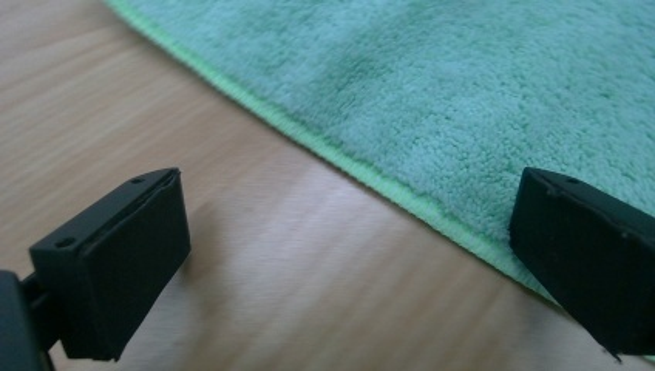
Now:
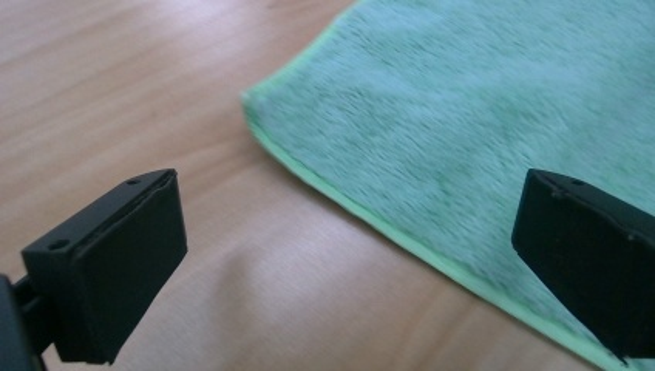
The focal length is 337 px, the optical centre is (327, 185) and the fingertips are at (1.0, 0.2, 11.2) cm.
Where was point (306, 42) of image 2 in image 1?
out of view
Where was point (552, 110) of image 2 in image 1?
out of view
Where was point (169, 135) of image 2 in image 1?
[30, 26]
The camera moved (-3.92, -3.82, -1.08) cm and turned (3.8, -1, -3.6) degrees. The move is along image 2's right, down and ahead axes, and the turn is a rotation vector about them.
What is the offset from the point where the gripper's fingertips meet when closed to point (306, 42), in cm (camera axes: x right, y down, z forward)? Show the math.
Same point in image 1: out of view, so can't triangulate
Depth ≈ 17.0 cm
Right of the camera = (x - centre x) · depth / focal length = (306 - 327) · 17.0 / 337 = -1.1 cm
Down from the camera = (y - centre y) · depth / focal length = (42 - 185) · 17.0 / 337 = -7.2 cm
From the fingertips = (right, down, depth) - fingertips = (-1.1, -7.2, 17.0) - (1.0, 0.2, 11.2) = (-2.1, -7.4, 5.8) cm
Would closing now pinch that exact spot? no
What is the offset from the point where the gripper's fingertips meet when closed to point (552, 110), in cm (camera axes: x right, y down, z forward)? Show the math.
Same point in image 1: out of view, so can't triangulate
Depth ≈ 15.2 cm
Right of the camera ≈ 10.3 cm
Down from the camera ≈ -3.4 cm
From the fingertips = (right, down, depth) - fingertips = (10.3, -3.4, 15.2) - (1.0, 0.2, 11.2) = (9.3, -3.6, 4.0) cm
Would closing now pinch that exact spot? no
